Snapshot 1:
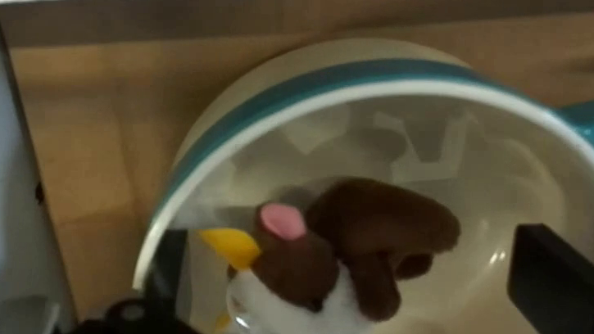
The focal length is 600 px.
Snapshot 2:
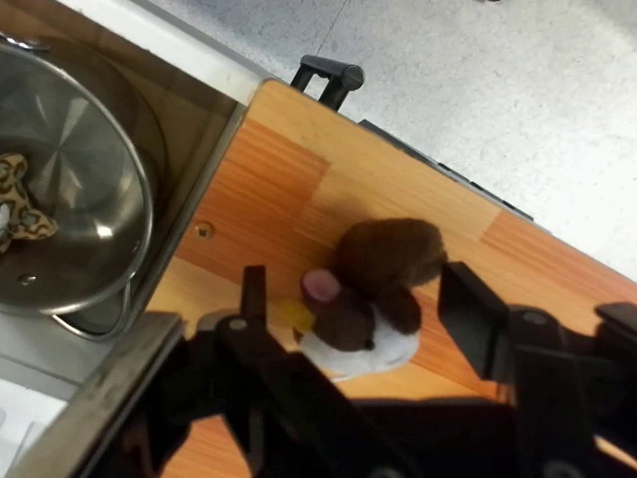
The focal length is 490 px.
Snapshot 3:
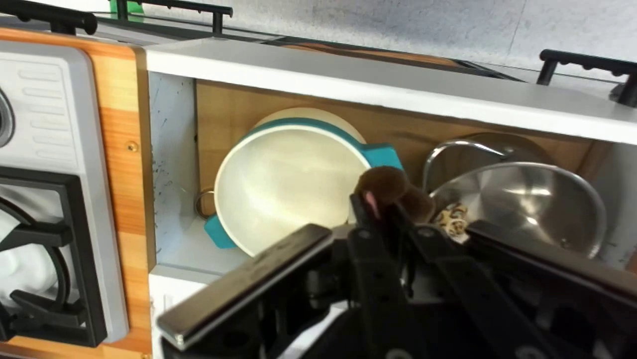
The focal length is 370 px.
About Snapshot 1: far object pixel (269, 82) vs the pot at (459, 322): The pot at (459, 322).
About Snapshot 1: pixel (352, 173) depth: 178 millimetres.
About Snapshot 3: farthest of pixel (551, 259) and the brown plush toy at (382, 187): The brown plush toy at (382, 187).
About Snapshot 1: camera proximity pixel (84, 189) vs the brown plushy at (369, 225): The brown plushy at (369, 225).
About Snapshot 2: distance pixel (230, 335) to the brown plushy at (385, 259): 75 millimetres.
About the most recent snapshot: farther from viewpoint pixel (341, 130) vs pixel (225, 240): Pixel (225, 240).
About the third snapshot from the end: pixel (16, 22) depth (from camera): 169 millimetres.
